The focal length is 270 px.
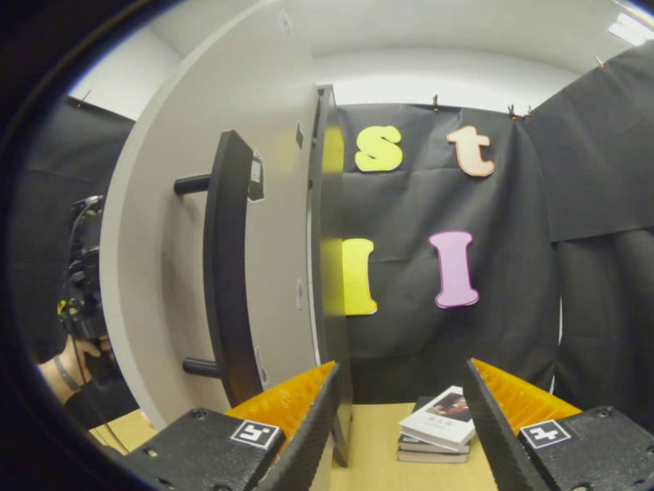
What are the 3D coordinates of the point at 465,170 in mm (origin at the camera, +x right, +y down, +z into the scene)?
(499, -334, 854)

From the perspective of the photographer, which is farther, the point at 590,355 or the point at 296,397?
the point at 590,355

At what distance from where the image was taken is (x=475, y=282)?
79.6 centimetres

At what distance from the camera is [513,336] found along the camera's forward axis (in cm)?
72.2

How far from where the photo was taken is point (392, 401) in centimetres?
82.8

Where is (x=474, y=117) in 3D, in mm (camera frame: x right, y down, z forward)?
(575, -646, 875)

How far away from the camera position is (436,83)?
952 mm

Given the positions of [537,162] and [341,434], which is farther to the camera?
[537,162]

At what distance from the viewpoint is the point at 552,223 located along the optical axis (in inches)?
27.78

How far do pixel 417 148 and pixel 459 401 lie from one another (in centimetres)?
101.8

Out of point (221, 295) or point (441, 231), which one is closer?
point (221, 295)

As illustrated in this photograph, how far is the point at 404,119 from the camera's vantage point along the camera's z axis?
0.97 m

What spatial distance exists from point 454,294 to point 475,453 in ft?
1.96

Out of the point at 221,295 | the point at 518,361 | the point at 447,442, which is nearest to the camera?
the point at 221,295

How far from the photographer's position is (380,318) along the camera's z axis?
884 millimetres

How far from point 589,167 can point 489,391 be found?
923 mm

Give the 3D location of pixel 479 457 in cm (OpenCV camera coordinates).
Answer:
(32.7, 60.9, 36.9)

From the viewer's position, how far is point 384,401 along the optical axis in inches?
32.87

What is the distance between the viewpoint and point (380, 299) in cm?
89.6

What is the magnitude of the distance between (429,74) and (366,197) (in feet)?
2.56

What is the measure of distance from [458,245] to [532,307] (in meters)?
0.40

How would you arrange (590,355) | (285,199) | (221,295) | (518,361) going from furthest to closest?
(518,361) → (590,355) → (285,199) → (221,295)

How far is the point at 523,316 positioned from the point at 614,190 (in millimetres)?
606
